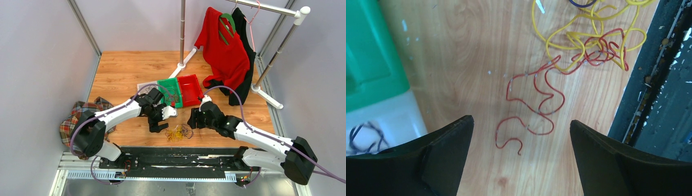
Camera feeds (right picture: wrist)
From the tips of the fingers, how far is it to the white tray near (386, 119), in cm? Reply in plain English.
About 10.2 cm straight-line.
